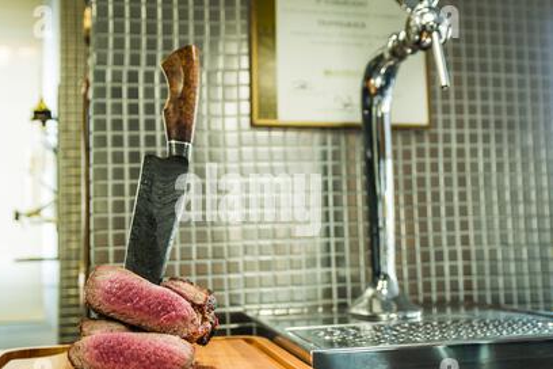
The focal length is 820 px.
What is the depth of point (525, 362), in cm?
95.5
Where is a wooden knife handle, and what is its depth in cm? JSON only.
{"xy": [182, 92], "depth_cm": 99.7}
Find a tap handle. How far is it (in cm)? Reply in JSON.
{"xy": [441, 60], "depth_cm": 107.0}
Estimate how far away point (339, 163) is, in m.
1.249
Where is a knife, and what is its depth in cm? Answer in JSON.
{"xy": [166, 170], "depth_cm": 96.1}
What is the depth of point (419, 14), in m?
1.079
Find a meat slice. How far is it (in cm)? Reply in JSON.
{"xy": [151, 304], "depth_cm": 90.6}
